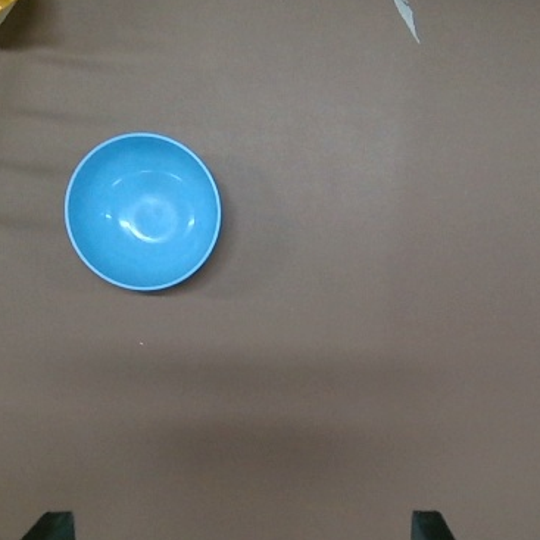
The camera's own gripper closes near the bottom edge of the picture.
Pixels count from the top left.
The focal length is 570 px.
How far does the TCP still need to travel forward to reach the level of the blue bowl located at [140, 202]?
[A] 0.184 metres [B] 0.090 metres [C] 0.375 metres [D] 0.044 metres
C
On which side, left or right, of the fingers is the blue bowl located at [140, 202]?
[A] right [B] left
B
